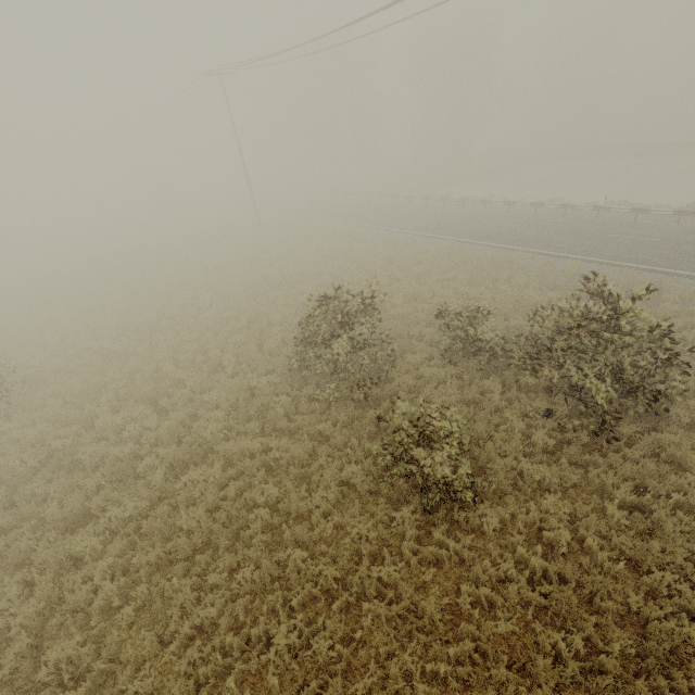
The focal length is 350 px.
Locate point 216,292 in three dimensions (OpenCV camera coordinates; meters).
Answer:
(-7.50, -3.14, 19.92)

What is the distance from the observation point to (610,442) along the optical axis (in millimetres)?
7500

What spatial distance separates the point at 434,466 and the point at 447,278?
12.9 m

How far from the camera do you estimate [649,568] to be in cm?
604

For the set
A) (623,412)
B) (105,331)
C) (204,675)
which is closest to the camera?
(204,675)

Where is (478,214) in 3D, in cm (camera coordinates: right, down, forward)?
(994, -1010, 2639)

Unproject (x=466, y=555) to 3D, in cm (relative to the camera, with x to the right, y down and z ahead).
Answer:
(214, 374, 625)

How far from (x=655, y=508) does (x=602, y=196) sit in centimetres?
3244

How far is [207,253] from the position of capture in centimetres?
2719

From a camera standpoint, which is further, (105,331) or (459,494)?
(105,331)

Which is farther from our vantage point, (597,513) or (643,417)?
(643,417)

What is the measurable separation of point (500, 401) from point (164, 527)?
856 cm

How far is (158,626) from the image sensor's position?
604cm

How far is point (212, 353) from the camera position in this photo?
1341 centimetres

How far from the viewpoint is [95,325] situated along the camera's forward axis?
58.2 ft

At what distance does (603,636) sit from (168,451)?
9643 millimetres

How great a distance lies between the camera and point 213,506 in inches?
317

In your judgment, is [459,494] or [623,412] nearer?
[459,494]

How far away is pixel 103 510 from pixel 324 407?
6022mm

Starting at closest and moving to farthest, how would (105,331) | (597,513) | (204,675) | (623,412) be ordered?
(204,675) → (597,513) → (623,412) → (105,331)
